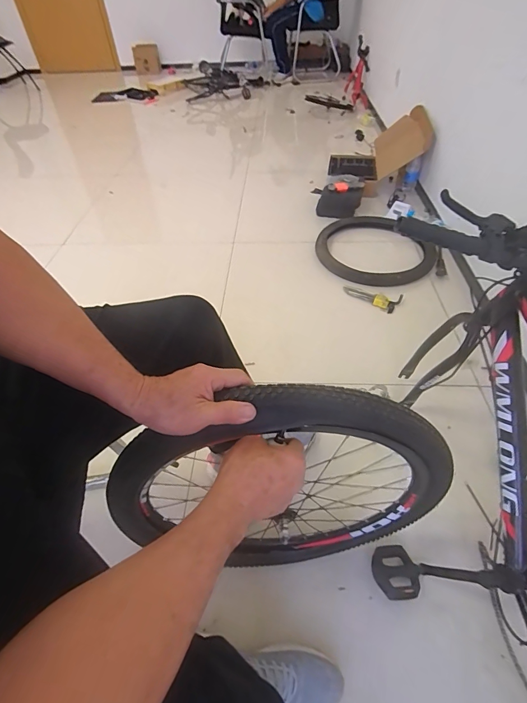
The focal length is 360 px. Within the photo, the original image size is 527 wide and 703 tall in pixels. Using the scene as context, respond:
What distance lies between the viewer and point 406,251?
5.076 ft

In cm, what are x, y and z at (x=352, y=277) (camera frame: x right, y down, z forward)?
(34.4, -28.3, 140.3)

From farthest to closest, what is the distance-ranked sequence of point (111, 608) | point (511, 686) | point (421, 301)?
point (421, 301) > point (511, 686) > point (111, 608)

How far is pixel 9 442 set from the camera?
358mm

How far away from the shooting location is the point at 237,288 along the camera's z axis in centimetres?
154.0

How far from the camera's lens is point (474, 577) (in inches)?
24.24

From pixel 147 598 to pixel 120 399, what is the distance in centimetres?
19.3

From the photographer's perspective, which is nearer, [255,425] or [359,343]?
[255,425]

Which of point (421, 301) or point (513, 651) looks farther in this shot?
point (421, 301)

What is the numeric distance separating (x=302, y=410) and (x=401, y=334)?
0.929m

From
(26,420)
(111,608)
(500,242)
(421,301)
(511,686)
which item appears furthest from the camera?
(421,301)

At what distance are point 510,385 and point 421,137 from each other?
1.648 m

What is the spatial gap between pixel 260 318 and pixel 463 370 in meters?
0.738

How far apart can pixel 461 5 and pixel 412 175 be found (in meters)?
0.626

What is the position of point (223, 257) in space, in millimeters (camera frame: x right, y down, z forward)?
(-187, -441, 1703)

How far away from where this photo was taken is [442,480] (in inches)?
20.70

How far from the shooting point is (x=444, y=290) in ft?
4.347

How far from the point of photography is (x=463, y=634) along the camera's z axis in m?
0.691

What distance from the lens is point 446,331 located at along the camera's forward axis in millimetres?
879

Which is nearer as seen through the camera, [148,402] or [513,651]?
[148,402]

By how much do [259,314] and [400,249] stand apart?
2.210 ft

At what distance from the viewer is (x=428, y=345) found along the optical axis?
96.2 cm

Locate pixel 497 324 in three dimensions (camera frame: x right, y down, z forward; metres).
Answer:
(0.445, -0.052, 0.694)
